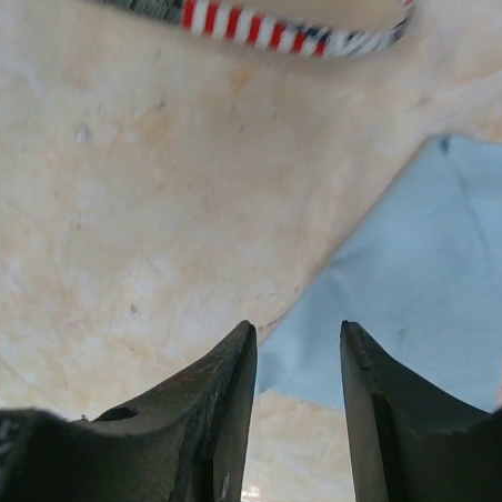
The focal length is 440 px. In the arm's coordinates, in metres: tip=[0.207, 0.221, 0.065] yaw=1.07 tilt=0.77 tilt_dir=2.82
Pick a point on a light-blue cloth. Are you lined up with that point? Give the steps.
Light-blue cloth: pixel (429, 274)
Where the gripper would land if it went straight down: (323, 299)
Gap right in the picture: about 0.049 m
Gap up in the picture: about 0.013 m
Picture right, in the arm's axes = (cos(yaw), sin(yaw)) = (cos(1.07), sin(1.07)) = (0.480, 0.877)
Picture up, in the arm's axes = (-sin(yaw), cos(yaw)) = (-0.877, 0.480)
Move = gap right * picture right + gap up * picture up = 0.049 * (0.480, 0.877) + 0.013 * (-0.877, 0.480) = (0.012, 0.049) m
Goal = tip + move = (0.207, 0.221) + (0.012, 0.049) = (0.219, 0.270) m
Distance to move = sqrt(0.012^2 + 0.049^2) = 0.050 m
Lined up (within 0.02 m)? 0.050 >= 0.02, so no
